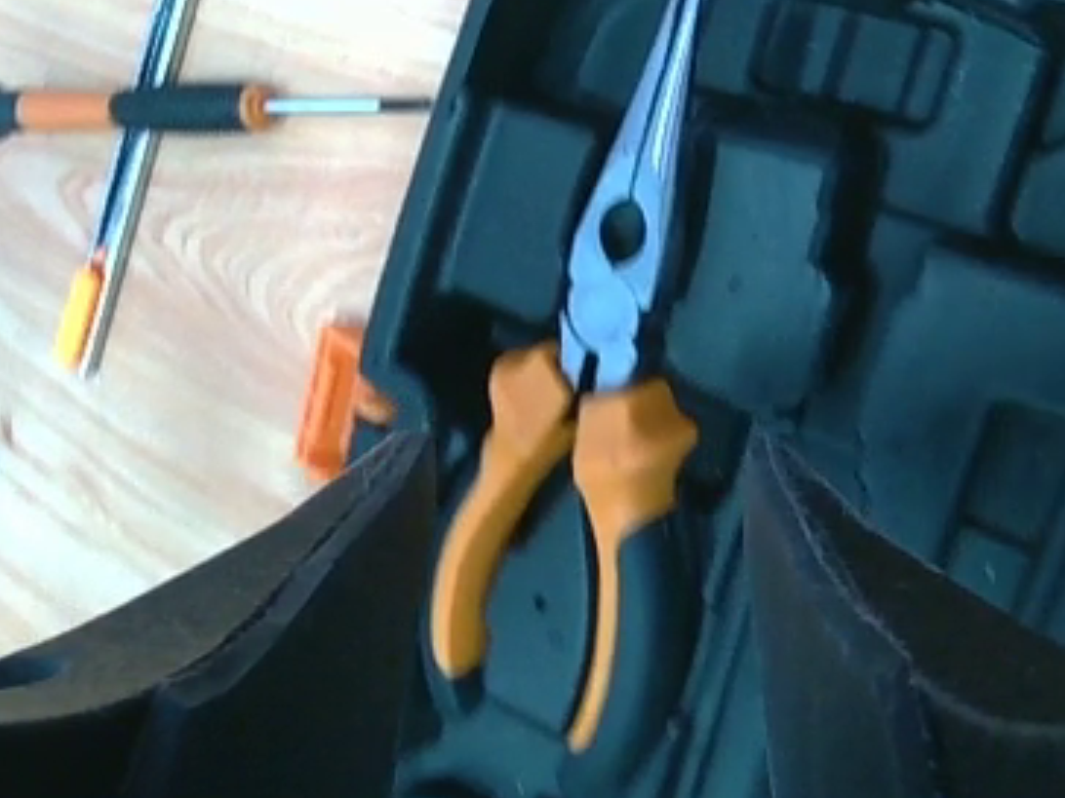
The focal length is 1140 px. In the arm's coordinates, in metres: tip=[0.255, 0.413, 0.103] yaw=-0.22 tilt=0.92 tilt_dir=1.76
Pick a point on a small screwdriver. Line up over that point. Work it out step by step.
Small screwdriver: pixel (4, 109)
Going straight down, the gripper lands at: (755, 415)
Offset right in the image ≈ -0.217 m
Offset up in the image ≈ 0.067 m
Image right, in the arm's axes = (cos(yaw), sin(yaw)) = (cos(-0.22), sin(-0.22)) = (0.976, -0.218)
Image up, in the arm's axes = (-sin(yaw), cos(yaw)) = (0.218, 0.976)
Move = offset right · image right + offset up · image up = -0.217 · (0.976, -0.218) + 0.067 · (0.218, 0.976) = (-0.197, 0.113) m
New position = tip + move = (0.255, 0.413) + (-0.197, 0.113) = (0.058, 0.526) m
Length of the move = √((-0.197)² + 0.113²) = 0.227 m
Lined up before the move (within 0.02 m)? 0.227 ≥ 0.02, so no
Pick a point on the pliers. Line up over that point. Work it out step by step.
Pliers: pixel (627, 437)
Going straight down, the gripper lands at: (755, 415)
Offset right in the image ≈ -0.020 m
Offset up in the image ≈ -0.005 m
Image right, in the arm's axes = (cos(yaw), sin(yaw)) = (cos(-0.22), sin(-0.22)) = (0.976, -0.218)
Image up, in the arm's axes = (-sin(yaw), cos(yaw)) = (0.218, 0.976)
Move = offset right · image right + offset up · image up = -0.020 · (0.976, -0.218) + (-0.005) · (0.218, 0.976) = (-0.021, -0.001) m
New position = tip + move = (0.255, 0.413) + (-0.021, -0.001) = (0.234, 0.412) m
Length of the move = √((-0.021)² + (-0.001)²) = 0.021 m
Lined up before the move (within 0.02 m)? 0.021 ≥ 0.02, so no
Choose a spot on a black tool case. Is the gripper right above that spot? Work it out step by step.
Black tool case: pixel (990, 261)
Going straight down, the gripper lands at: (755, 415)
Offset right in the image ≈ 0.040 m
Offset up in the image ≈ 0.027 m
Image right, in the arm's axes = (cos(yaw), sin(yaw)) = (cos(-0.22), sin(-0.22)) = (0.976, -0.218)
Image up, in the arm's axes = (-sin(yaw), cos(yaw)) = (0.218, 0.976)
Move = offset right · image right + offset up · image up = 0.040 · (0.976, -0.218) + 0.027 · (0.218, 0.976) = (0.045, 0.018) m
New position = tip + move = (0.255, 0.413) + (0.045, 0.018) = (0.300, 0.431) m
Length of the move = √(0.045² + 0.018²) = 0.048 m
Lined up (within 0.02 m)? 0.048 ≥ 0.02, so no
